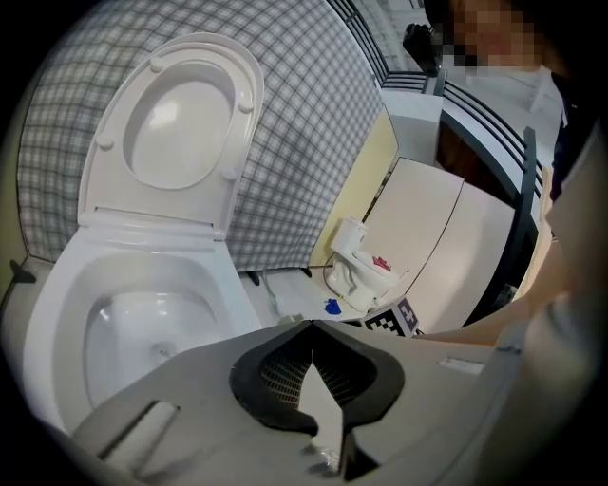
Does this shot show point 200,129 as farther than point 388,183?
No

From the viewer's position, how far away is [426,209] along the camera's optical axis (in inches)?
50.38

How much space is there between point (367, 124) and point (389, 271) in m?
1.17

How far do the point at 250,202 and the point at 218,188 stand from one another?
37.2 centimetres

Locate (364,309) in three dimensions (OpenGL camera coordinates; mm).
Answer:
(525, -600, -1165)

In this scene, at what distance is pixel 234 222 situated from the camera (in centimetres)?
67.3

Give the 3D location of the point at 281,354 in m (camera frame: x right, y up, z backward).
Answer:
(-0.014, -0.065, -0.071)

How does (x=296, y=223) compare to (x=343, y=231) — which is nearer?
(x=296, y=223)

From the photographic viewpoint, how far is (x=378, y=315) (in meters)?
0.21

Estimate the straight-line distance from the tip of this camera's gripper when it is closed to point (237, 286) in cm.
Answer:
20.8

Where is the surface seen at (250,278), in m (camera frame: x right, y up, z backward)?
(-0.376, -0.241, -0.923)

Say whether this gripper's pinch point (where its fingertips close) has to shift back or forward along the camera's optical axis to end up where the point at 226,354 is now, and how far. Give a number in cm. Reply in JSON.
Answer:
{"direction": "back", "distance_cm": 5.0}

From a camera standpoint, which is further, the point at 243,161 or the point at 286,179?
the point at 286,179

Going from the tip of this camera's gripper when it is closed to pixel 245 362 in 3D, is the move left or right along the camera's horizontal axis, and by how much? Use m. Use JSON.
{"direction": "left", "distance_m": 0.037}

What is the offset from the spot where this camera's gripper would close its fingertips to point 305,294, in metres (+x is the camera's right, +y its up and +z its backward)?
(-0.010, -0.337, -0.936)

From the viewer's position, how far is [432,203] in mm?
1236

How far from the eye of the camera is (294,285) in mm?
1102

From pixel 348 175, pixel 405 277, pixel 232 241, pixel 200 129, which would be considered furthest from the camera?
pixel 405 277

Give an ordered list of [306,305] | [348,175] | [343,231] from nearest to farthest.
[306,305] → [348,175] → [343,231]

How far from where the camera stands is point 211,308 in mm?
251

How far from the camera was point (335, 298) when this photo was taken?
116.5 cm

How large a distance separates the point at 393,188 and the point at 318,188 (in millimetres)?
1167

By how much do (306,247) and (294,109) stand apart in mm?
938

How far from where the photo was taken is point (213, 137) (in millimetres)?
282

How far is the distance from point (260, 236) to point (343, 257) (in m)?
0.80

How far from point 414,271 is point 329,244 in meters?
0.99

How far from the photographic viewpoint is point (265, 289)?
901 millimetres
